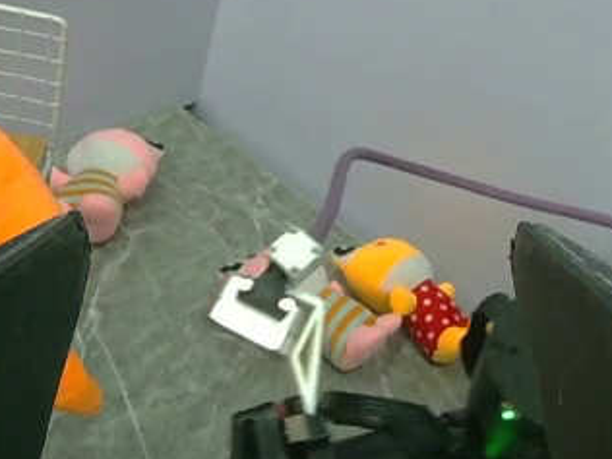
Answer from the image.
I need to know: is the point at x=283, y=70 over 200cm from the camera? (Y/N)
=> N
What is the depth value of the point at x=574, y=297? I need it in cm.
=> 11.3cm
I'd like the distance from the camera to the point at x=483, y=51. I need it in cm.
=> 88.7cm
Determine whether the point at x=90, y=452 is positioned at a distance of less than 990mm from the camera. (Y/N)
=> Y
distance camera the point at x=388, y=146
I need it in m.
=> 1.028m
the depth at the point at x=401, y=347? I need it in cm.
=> 93.2cm
